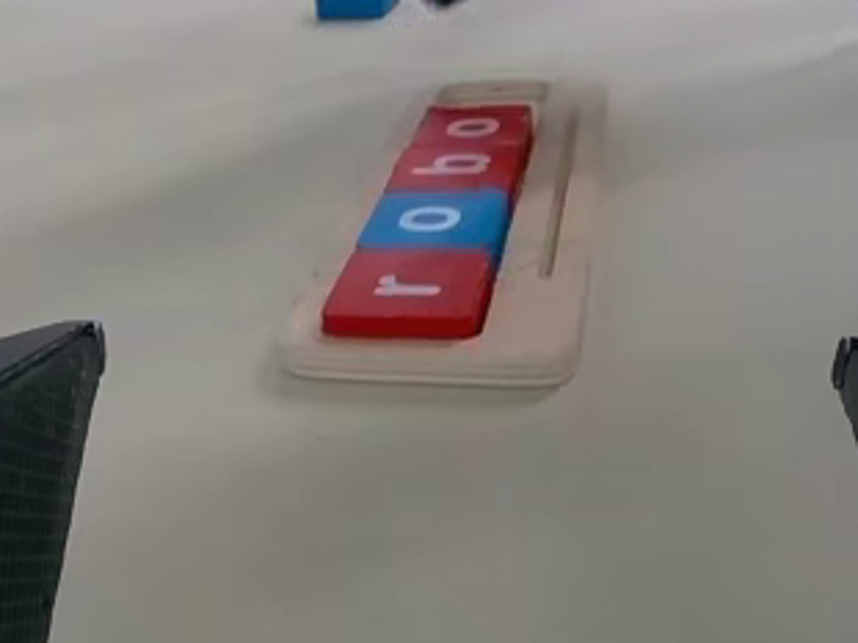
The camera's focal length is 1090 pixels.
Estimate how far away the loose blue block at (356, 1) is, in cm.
46.0
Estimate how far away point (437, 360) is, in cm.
20.8
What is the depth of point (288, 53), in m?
0.425
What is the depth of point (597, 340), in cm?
22.6
